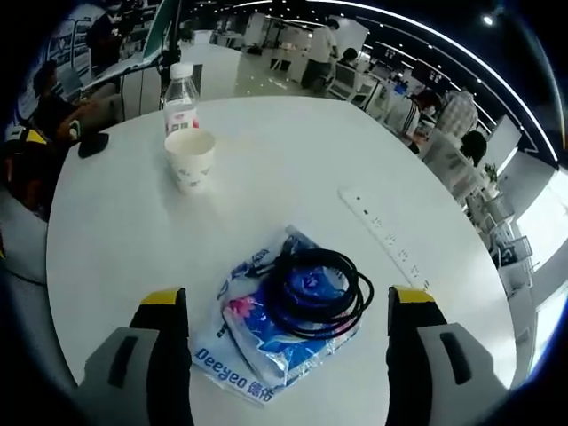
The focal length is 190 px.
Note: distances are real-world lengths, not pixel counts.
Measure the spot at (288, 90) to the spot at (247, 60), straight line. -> Around 244.9 centimetres.
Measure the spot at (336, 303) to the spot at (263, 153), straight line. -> Around 30.1 centimetres.
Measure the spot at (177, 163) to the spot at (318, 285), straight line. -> Around 21.9 centimetres.
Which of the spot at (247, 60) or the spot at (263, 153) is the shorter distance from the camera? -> That's the spot at (263, 153).
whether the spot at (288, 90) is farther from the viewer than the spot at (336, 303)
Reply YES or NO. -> YES
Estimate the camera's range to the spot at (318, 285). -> I'd estimate 19.0 centimetres.
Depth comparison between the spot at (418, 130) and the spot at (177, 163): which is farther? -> The farther one is the spot at (418, 130).
